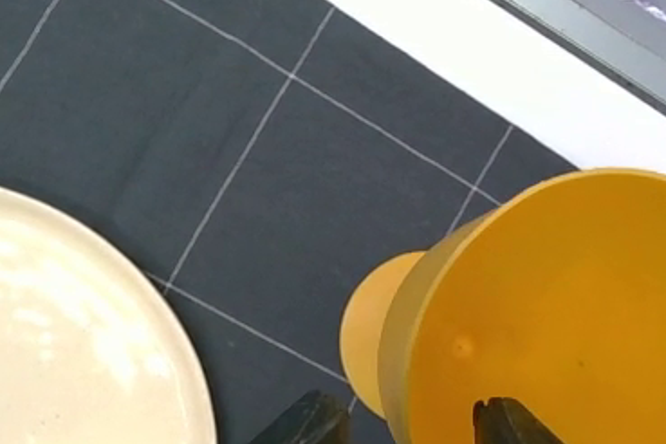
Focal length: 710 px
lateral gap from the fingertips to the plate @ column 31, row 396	left by 5.6 in
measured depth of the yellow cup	6.5 in
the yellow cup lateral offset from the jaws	right by 1.9 in
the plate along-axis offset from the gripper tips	2.5 in
